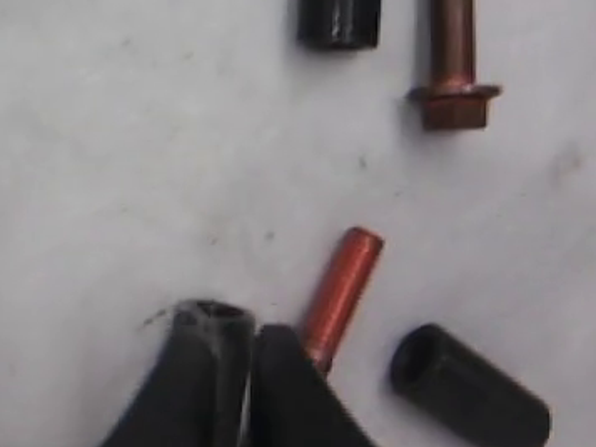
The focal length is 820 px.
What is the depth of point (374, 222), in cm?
19.8
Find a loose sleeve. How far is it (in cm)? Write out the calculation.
Position in the image: (469, 396)
Edge pixels: (446, 429), (494, 364)
Apparent span = √((494 - 446)² + (429 - 364)²) = 81 px
Physical span ≈ 1.9 cm
Distance from the camera = focal length × physical span / apparent span = 820 × 1.9 / 81 = 19.2 cm
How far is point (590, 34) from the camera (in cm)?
20.7
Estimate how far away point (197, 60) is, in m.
0.182
